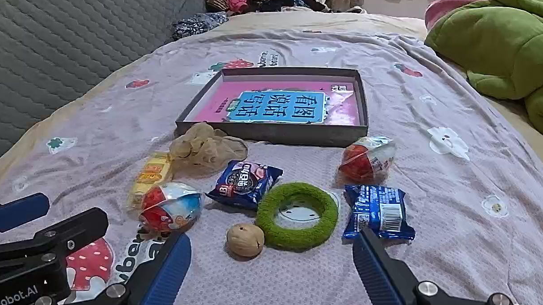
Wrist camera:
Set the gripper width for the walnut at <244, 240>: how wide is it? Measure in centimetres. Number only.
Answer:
3.4
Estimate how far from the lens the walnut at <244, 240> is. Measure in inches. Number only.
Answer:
8.8
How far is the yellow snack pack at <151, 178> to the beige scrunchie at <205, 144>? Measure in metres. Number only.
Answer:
0.080
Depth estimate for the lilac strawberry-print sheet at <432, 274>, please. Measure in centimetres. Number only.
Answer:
19.7
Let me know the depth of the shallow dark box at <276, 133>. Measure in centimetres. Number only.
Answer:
39.3
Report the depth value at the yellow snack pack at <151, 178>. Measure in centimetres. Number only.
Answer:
31.8
